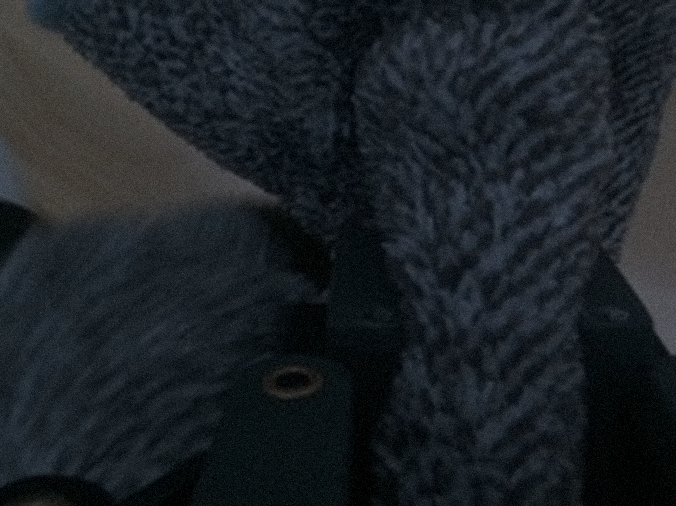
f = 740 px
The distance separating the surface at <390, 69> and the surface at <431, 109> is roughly 7 millimetres.
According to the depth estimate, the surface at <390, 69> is 83 millimetres from the camera.
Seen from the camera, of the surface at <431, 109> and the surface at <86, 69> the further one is the surface at <86, 69>.
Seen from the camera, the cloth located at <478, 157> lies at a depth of 80 millimetres.
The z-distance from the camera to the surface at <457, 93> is 80 millimetres.
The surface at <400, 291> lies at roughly 83 millimetres from the camera.
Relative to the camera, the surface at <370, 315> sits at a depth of 82 millimetres.
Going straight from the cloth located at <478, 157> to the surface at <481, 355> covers 22 millimetres.
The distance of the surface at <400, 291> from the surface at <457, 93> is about 23 millimetres.
